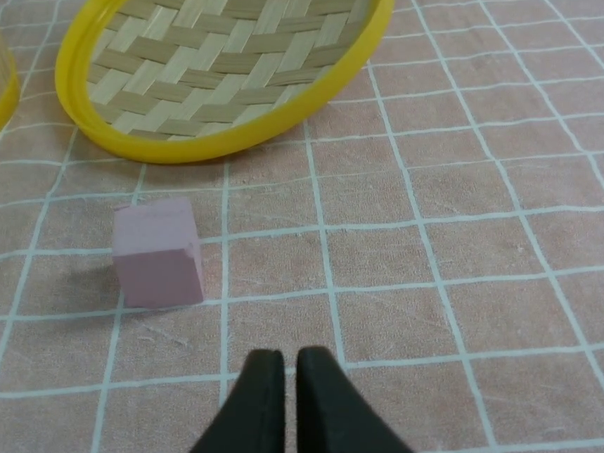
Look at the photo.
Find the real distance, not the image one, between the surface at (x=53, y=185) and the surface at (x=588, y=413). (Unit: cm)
28.2
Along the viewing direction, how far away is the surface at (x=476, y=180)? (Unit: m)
0.336
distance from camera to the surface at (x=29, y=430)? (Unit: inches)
9.4
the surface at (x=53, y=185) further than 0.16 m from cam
Yes
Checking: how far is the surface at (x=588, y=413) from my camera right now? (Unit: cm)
23.5
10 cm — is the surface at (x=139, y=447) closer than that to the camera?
No
